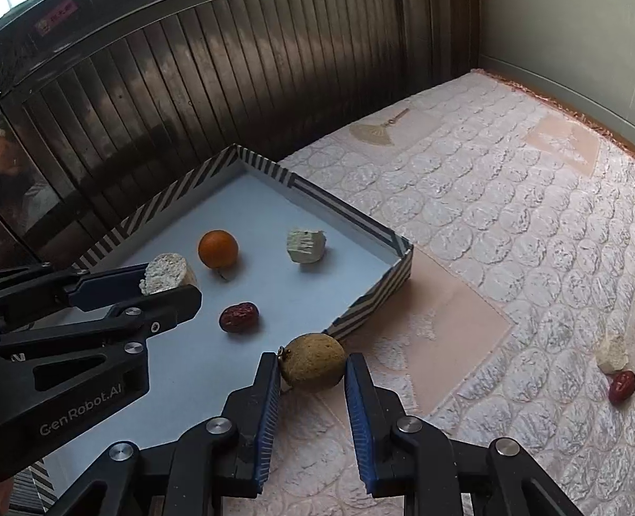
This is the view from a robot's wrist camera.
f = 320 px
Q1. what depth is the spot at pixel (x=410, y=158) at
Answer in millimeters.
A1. 328

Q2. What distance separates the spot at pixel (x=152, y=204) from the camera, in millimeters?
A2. 291

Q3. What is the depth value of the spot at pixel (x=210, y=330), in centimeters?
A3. 23.1

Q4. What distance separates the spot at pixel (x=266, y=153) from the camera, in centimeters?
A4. 48.1

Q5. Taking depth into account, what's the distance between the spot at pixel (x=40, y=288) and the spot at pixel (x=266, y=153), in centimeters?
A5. 40.8

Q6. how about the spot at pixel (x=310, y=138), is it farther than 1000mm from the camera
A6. No.

